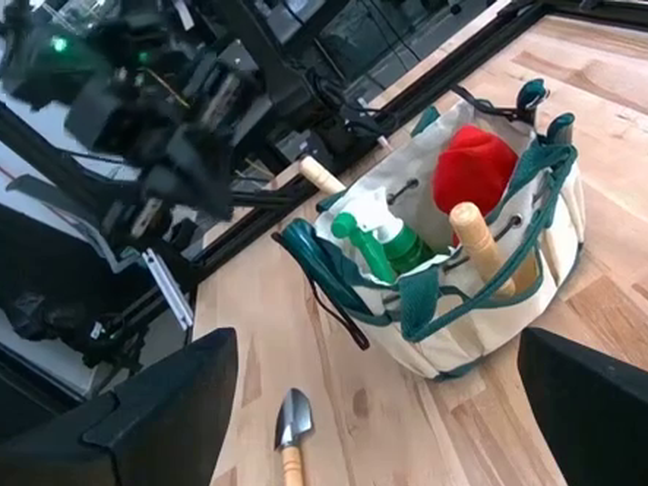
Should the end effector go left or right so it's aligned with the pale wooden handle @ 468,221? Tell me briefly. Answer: Going by the photo, right.
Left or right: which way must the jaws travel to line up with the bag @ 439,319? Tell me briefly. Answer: From what I can see, right.
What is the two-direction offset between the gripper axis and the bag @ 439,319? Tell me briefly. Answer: Move the gripper 4.8 centimeters right and 7.8 centimeters down.
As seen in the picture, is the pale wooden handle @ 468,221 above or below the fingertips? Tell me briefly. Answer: The pale wooden handle @ 468,221 appears above the fingertips in the picture.
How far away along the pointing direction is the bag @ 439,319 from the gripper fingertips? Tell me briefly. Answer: Close to 16.2 centimeters.
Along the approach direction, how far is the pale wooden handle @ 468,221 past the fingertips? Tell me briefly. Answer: The pale wooden handle @ 468,221 is 14.0 centimeters ahead.
